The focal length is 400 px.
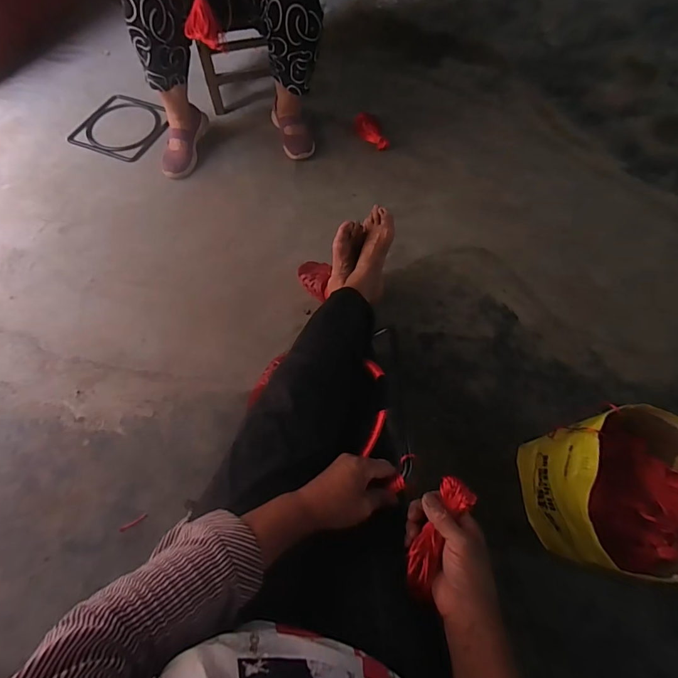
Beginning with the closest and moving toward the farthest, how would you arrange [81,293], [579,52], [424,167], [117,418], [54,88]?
[117,418]
[81,293]
[424,167]
[54,88]
[579,52]

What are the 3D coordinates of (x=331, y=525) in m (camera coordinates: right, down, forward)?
(-0.010, 0.199, 0.458)

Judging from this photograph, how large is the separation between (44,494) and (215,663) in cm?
71.4

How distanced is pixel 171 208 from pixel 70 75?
2.494 feet

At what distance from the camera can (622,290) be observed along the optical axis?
1.029 metres

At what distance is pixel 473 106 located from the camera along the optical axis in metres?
1.323

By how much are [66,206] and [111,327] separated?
444 mm

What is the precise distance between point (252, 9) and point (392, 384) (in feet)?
3.368

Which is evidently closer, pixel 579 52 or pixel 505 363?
pixel 505 363

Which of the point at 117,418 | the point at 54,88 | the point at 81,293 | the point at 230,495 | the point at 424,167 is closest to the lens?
the point at 230,495

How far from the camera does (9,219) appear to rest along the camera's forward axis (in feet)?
3.539

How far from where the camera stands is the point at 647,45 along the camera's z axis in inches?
54.90

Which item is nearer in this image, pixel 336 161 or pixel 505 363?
pixel 505 363

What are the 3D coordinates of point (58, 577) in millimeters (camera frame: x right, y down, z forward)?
(-520, 433, 773)

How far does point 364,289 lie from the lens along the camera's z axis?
87.5 centimetres

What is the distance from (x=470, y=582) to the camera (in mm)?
440

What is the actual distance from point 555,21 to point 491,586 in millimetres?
1897

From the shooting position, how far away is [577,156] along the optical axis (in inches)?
45.69

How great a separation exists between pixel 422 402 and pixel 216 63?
4.280 feet

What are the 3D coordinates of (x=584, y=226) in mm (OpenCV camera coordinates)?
(702, -331, 1139)

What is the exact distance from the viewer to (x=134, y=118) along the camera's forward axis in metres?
1.237

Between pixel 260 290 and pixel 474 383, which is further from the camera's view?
pixel 260 290

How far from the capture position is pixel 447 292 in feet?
3.383
